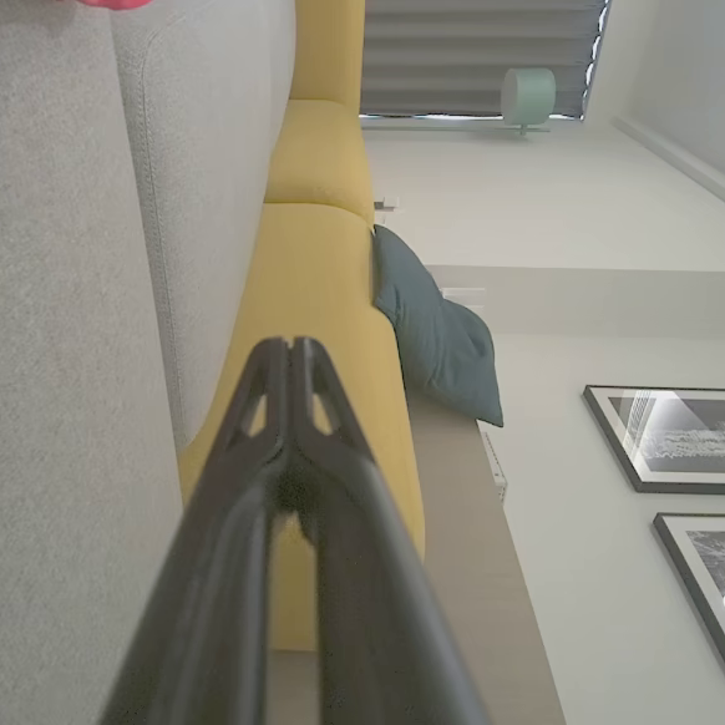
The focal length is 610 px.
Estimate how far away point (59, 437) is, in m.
0.281
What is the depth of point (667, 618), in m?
1.272
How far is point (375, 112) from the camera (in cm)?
375.8
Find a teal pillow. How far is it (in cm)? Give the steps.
Position in the image: (442, 334)
Opposite edges: (402, 242), (470, 416)
Apparent size = √((470 - 402)² + (416 - 242)²) = 187 px
Actual size ≈ 45.8 cm
Depth = focal length × actual size / apparent size = 610 × 45.8 / 187 = 149.4 cm
